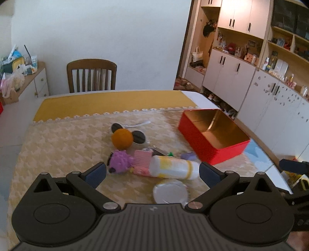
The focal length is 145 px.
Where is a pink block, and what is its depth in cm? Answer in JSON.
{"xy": [142, 158], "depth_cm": 32.9}
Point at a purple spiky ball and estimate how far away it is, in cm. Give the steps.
Pixel: (119, 161)
Endpoints: (111, 156), (130, 167)
Size in the image = √((130 − 111)² + (167 − 156)²) = 22 px
Actual size ≈ 4.6 cm
Distance = focal length × actual size / size in the image = 145 × 4.6 / 22 = 30.3 cm
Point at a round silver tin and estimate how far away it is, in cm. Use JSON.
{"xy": [171, 193], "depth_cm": 26.2}
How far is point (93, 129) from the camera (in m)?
0.41
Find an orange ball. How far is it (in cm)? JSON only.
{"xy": [122, 139], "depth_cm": 34.0}
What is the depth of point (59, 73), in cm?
96.9
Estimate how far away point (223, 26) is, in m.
1.81
